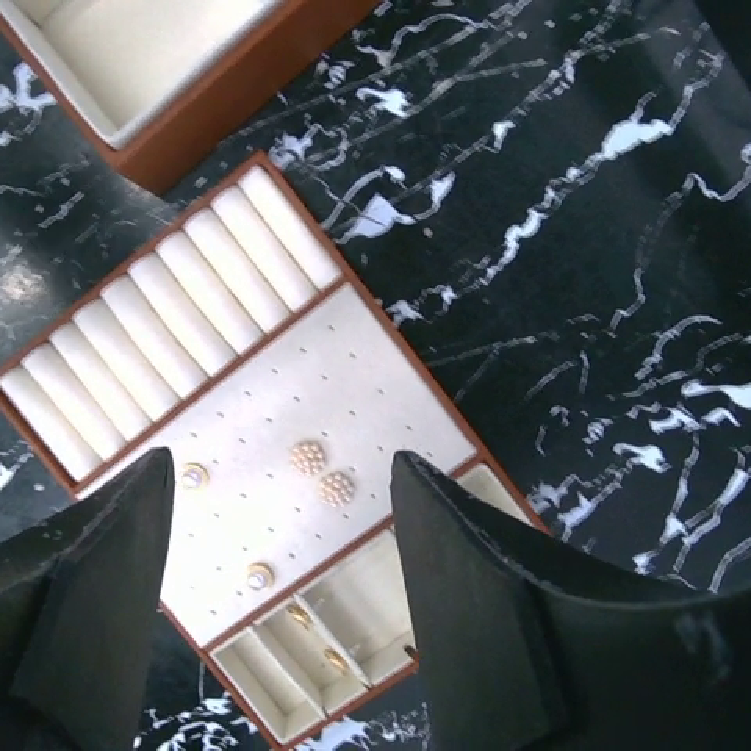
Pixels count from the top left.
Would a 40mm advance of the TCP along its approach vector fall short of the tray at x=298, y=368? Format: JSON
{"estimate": true}
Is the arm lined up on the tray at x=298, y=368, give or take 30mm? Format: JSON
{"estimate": false}
